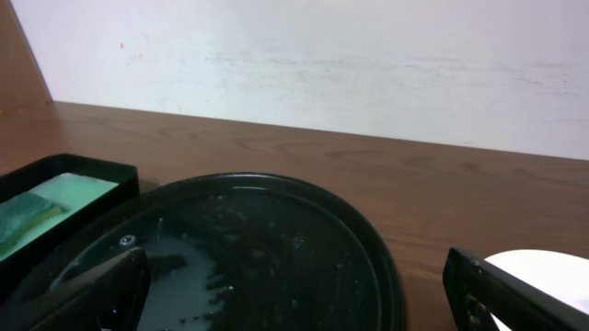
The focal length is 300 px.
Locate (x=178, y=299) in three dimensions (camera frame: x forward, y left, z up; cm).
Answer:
(28.1, 10.8, -12.8)

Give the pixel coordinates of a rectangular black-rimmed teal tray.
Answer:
[55,197]

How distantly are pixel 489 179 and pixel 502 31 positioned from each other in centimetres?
23.3

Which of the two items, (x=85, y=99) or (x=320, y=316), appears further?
(x=85, y=99)

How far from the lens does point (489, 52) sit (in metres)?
0.481

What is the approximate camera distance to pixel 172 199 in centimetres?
41.8

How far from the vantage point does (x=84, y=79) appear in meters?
0.827

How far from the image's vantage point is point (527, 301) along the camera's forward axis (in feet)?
0.206

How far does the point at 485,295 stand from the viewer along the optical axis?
0.247 feet

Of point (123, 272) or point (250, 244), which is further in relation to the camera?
point (250, 244)

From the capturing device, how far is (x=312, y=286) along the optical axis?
0.289 m

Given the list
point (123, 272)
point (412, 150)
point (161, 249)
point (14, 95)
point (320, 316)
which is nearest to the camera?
point (123, 272)

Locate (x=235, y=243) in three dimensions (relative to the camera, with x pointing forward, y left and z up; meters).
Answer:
(0.344, 0.065, -0.091)

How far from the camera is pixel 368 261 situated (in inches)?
12.22

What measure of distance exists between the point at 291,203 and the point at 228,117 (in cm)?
38.3

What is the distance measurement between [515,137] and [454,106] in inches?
4.66

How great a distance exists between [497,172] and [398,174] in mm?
160

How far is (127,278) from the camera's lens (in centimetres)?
8.4
